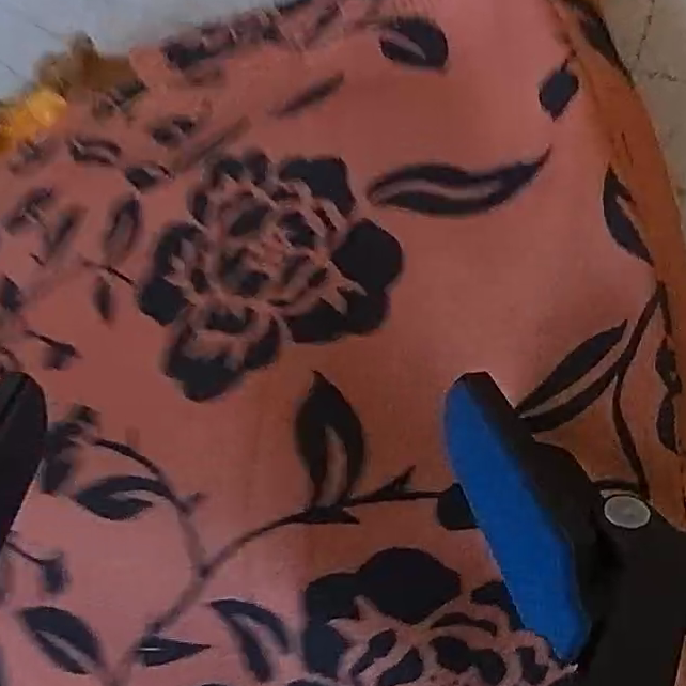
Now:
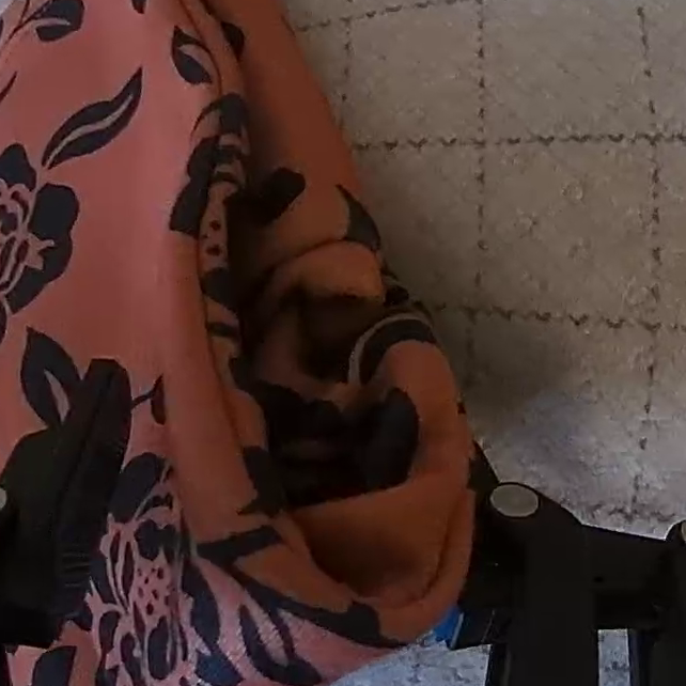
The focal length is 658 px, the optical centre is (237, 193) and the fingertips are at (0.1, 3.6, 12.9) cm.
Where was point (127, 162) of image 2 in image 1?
[483, 254]
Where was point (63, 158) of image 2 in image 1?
[394, 203]
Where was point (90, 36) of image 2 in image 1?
[456, 89]
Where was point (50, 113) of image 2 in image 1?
[388, 146]
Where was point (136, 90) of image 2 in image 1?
[511, 183]
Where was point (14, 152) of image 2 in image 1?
[331, 165]
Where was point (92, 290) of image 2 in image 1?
[408, 369]
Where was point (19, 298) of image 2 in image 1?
[306, 331]
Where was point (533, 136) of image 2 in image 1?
out of view
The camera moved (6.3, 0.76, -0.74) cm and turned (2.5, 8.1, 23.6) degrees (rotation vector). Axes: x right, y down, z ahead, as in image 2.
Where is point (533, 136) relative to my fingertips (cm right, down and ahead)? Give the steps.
In image 1: out of view, so can't triangulate
Depth by eye ≈ 11.9 cm
Right of the camera ≈ 5.8 cm
Down from the camera ≈ -1.1 cm
Offset = (right, down, depth) - fingertips = (5.8, -1.1, 11.9) - (0.1, 3.6, 12.9) = (5.7, -4.7, -1.0) cm
Would closing now pinch that exact spot? no
